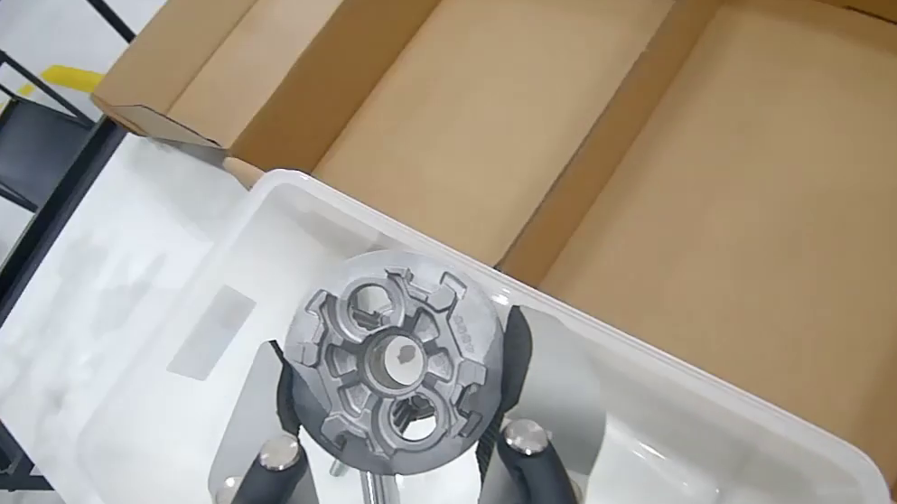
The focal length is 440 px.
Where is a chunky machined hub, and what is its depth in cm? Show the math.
Location: (396, 351)
Endpoints: (393, 252), (393, 473)
Span in pixels = 473 - 252 = 221 px
True span ~ 5.6 cm
Depth = focal length * true span / span in pixels = 440 * 5.6 / 221 = 11.1 cm
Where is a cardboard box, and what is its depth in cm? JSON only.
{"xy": [717, 116], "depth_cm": 27.1}
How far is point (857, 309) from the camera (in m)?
0.22
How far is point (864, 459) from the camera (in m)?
0.13
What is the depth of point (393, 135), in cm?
34.8
